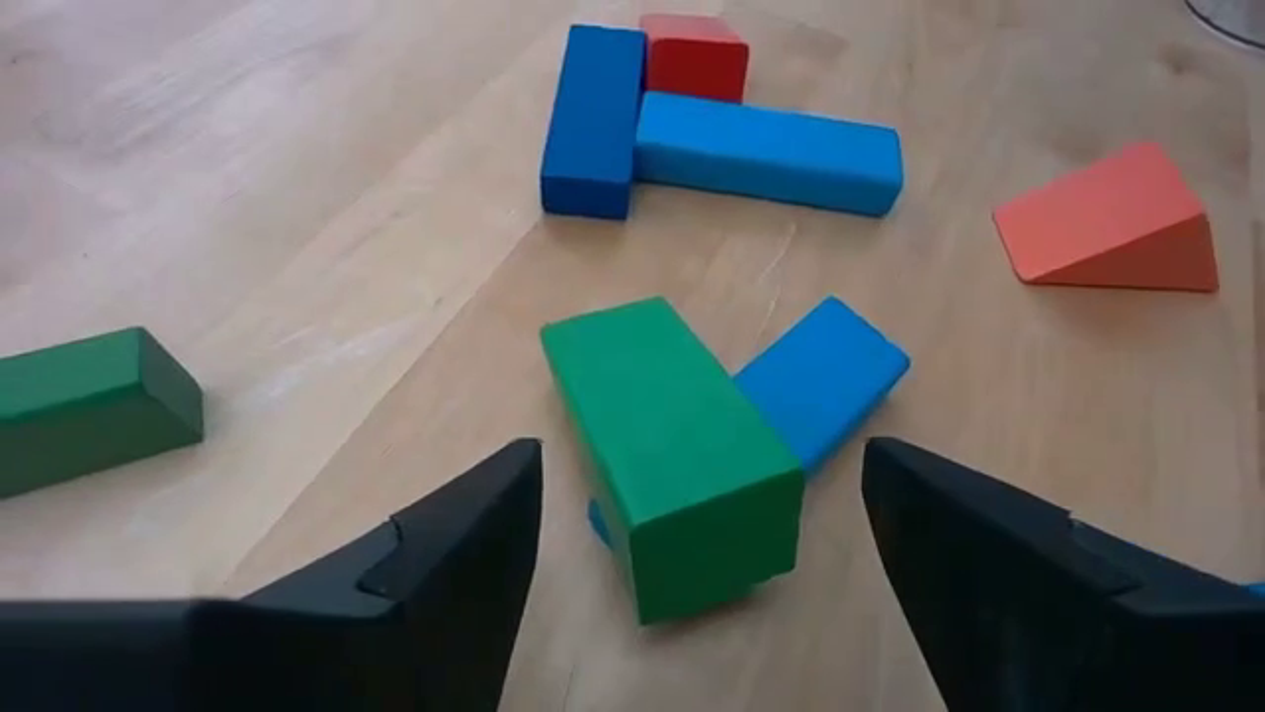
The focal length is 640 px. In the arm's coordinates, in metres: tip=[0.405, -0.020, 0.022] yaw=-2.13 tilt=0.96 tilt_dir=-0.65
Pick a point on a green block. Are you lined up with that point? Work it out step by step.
Green block: pixel (673, 455)
Where the gripper would land if it went straight down: (696, 473)
Offset right in the picture ≈ -0.005 m
Offset up in the picture ≈ 0.002 m
Picture right, in the arm's axes = (cos(yaw), sin(yaw)) = (cos(-2.13), sin(-2.13)) = (-0.531, -0.848)
Picture up, in the arm's axes = (-sin(yaw), cos(yaw)) = (0.848, -0.531)
Move = offset right × picture right + offset up × picture up = -0.005 × (-0.531, -0.848) + 0.002 × (0.848, -0.531) = (0.004, 0.003) m
Target = tip + move = (0.405, -0.020) + (0.004, 0.003) = (0.409, -0.017) m
Distance to move = √(0.004² + 0.003²) = 0.005 m
Lined up (within 0.02 m)? 0.005 < 0.02, so yes
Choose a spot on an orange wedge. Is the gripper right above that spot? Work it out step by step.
Orange wedge: pixel (1111, 218)
Where the gripper would land if it went straight down: (696, 473)
Offset right in the picture ≈ 0.118 m
Offset up in the picture ≈ 0.082 m
Picture right, in the arm's axes = (cos(yaw), sin(yaw)) = (cos(-2.13), sin(-2.13)) = (-0.531, -0.848)
Picture up, in the arm's axes = (-sin(yaw), cos(yaw)) = (0.848, -0.531)
Move = offset right × picture right + offset up × picture up = 0.118 × (-0.531, -0.848) + 0.082 × (0.848, -0.531) = (0.007, -0.144) m
Target = tip + move = (0.405, -0.020) + (0.007, -0.144) = (0.412, -0.164) m
Distance to move = √(0.007² + (-0.144)²) = 0.144 m
Lined up (within 0.02 m)? 0.144 ≥ 0.02, so no
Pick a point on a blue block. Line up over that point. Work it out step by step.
Blue block: pixel (819, 376)
Where the gripper would land if it went straight down: (696, 473)
Offset right in the picture ≈ 0.031 m
Offset up in the picture ≈ 0.030 m
Picture right, in the arm's axes = (cos(yaw), sin(yaw)) = (cos(-2.13), sin(-2.13)) = (-0.531, -0.848)
Picture up, in the arm's axes = (-sin(yaw), cos(yaw)) = (0.848, -0.531)
Move = offset right × picture right + offset up × picture up = 0.031 × (-0.531, -0.848) + 0.030 × (0.848, -0.531) = (0.009, -0.042) m
Target = tip + move = (0.405, -0.020) + (0.009, -0.042) = (0.414, -0.062) m
Distance to move = √(0.009² + (-0.042)²) = 0.043 m
Lined up before the move (within 0.02 m)? 0.043 ≥ 0.02, so no
